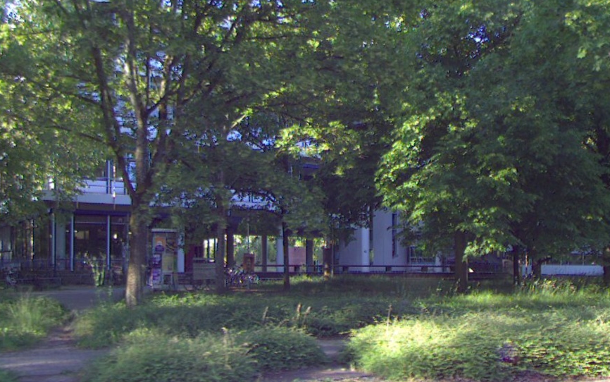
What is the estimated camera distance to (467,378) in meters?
9.55

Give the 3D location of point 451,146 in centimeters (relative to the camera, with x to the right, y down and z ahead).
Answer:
(443, -129, 2163)

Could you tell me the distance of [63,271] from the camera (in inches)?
1526

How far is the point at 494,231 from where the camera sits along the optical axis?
2074 cm

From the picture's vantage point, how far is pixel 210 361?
8915 millimetres

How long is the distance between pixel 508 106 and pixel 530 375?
12.3 metres

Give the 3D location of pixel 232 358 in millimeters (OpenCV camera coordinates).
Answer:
(-985, 2162, 9169)

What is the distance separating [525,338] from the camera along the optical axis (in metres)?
10.0

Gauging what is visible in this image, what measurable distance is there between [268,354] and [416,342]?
218 cm

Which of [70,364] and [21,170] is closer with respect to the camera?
[70,364]

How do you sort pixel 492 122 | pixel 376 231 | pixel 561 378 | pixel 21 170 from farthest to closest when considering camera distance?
pixel 376 231, pixel 21 170, pixel 492 122, pixel 561 378

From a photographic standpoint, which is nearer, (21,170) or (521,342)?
(521,342)

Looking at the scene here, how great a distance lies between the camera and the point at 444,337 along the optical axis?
32.7 feet

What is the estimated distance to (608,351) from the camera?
10304 mm

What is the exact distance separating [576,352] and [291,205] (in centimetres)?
559

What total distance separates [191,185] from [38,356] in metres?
3.98

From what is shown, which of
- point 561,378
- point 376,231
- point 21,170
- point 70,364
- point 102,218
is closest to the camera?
point 561,378

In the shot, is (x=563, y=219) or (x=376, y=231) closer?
(x=563, y=219)

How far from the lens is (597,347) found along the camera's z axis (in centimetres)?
1022

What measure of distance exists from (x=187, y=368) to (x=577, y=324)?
6.08 metres

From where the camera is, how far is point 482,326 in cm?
1028

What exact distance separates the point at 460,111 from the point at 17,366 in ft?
48.3

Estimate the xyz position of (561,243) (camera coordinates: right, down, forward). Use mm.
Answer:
(7882, 1587, 21695)
